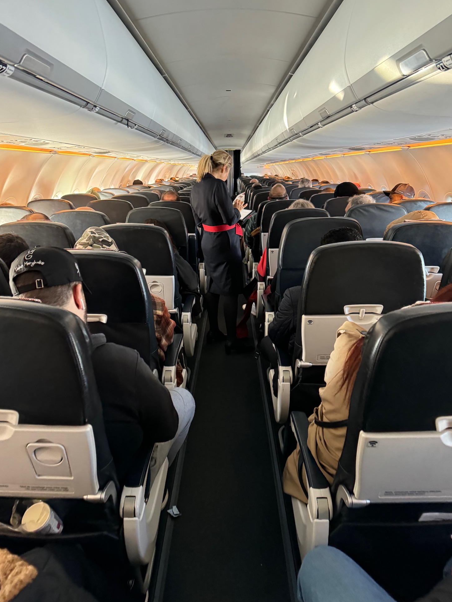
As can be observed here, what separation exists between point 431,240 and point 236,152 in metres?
26.9

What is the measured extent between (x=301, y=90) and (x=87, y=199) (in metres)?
4.64

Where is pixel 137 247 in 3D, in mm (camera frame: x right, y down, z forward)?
(-739, -450, 3001)

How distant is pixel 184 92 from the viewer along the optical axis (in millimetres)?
8084

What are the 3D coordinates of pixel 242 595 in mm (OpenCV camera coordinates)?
(84, 1523, 1868)

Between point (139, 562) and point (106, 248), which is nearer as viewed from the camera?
point (139, 562)

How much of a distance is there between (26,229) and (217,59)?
435cm

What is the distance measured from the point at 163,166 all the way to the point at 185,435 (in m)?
21.8

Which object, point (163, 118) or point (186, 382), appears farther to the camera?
point (163, 118)

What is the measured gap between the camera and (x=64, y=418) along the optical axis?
109 centimetres

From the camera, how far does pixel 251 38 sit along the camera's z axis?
4.86m

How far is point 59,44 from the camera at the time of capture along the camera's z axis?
8.50ft

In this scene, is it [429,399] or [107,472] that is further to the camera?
[107,472]

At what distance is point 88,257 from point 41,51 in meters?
1.59

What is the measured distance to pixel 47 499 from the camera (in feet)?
4.18

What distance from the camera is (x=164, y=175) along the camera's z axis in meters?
25.0

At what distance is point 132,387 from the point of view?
4.41ft

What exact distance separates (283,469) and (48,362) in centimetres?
198

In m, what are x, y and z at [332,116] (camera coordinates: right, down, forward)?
(1.38, -2.39, 4.69)

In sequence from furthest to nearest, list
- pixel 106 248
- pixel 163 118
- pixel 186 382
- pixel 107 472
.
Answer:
pixel 163 118, pixel 186 382, pixel 106 248, pixel 107 472

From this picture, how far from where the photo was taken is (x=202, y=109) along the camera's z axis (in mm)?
10343

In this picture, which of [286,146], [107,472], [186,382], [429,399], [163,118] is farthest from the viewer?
[286,146]

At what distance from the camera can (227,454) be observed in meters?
2.76
